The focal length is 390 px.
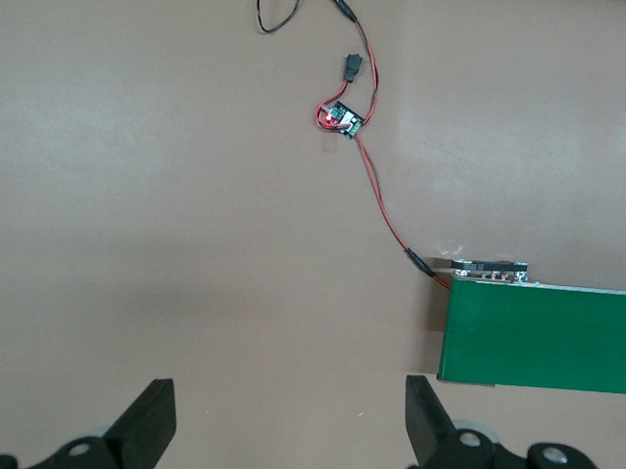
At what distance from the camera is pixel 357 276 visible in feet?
2.001

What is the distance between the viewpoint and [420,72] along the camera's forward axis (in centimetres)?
57.7

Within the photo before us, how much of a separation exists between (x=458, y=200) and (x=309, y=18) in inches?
13.73

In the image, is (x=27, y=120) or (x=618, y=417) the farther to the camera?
(x=618, y=417)

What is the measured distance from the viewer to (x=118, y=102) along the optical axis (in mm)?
578

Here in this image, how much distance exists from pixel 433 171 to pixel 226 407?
0.499 meters

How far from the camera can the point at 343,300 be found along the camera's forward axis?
61.4 centimetres

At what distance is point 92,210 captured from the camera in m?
0.595

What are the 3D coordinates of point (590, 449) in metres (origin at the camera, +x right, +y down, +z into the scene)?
(0.466, 0.362, 0.644)

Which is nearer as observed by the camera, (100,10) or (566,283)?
(100,10)

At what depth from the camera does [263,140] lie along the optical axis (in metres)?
0.587

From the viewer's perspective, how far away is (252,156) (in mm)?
589

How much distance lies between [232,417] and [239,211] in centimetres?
33.6

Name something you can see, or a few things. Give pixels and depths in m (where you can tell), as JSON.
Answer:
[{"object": "red wire", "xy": [380, 198]}, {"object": "small circuit board", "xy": [341, 118], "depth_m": 0.573}]

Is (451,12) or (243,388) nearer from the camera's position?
(451,12)

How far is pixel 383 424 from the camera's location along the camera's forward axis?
0.637m

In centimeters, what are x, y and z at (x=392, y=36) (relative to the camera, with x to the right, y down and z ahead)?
(11.6, -29.0, 57.1)

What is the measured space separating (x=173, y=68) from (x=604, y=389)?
782 millimetres
